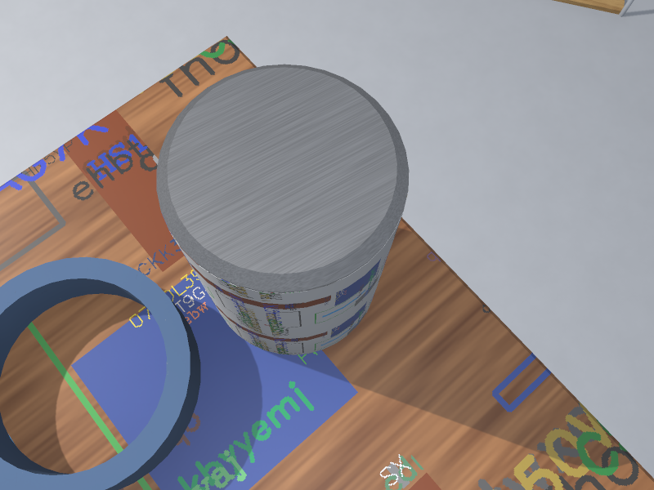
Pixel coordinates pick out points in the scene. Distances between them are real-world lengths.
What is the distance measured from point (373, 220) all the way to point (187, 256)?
0.054 m

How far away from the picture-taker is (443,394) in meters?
0.264

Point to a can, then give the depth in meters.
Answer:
(284, 202), 0.173 meters

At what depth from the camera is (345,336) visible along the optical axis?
0.265 metres

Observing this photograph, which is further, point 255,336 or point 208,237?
point 255,336

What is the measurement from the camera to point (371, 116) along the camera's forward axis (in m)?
0.183

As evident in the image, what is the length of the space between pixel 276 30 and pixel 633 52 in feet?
2.695

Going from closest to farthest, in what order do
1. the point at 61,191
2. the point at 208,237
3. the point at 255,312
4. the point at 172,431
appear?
the point at 208,237
the point at 255,312
the point at 172,431
the point at 61,191

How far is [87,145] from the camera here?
301 mm

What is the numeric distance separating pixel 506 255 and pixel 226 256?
1.143m

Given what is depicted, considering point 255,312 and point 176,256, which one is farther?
point 176,256

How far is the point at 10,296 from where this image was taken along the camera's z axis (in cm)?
25.0

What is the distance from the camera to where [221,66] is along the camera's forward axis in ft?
1.042

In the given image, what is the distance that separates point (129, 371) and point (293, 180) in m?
0.138

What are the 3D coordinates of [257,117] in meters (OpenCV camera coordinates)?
(-0.021, -0.038, 0.182)

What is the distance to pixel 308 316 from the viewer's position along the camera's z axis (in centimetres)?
19.9

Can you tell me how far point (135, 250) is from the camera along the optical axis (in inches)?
11.15

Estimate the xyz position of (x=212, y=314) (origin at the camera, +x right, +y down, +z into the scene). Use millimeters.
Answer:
(-51, 31, 274)
